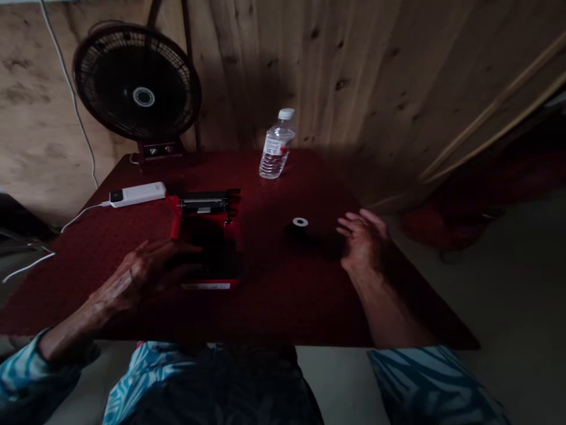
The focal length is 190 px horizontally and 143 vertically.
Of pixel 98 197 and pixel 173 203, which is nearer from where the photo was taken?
pixel 173 203

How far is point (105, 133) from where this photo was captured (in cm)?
59.6

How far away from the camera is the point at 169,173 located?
1.720 ft

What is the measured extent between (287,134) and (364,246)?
1.155 ft

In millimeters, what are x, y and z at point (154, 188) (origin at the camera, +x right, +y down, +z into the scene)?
(-327, -85, 423)

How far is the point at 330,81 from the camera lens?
773 mm

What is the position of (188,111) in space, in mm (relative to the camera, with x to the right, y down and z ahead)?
(-264, -396, 497)

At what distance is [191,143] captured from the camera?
72.4cm

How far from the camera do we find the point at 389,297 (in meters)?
0.34

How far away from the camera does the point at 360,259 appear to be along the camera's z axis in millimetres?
364

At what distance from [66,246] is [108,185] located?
0.881 ft

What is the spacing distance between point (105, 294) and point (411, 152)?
1.40 meters

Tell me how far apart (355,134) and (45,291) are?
1233 millimetres

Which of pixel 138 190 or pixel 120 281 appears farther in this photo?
pixel 138 190

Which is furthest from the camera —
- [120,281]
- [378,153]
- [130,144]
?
[378,153]

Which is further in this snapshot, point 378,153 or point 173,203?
point 378,153

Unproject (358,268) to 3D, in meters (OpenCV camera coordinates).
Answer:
(0.108, 0.117, 0.364)

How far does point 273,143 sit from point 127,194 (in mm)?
411

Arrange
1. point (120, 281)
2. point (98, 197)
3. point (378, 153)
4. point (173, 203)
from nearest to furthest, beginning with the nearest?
point (120, 281) < point (173, 203) < point (98, 197) < point (378, 153)

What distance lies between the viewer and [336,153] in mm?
1030

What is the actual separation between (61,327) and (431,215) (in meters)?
1.75

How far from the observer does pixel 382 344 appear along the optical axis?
1.050 ft

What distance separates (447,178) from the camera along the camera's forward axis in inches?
58.63
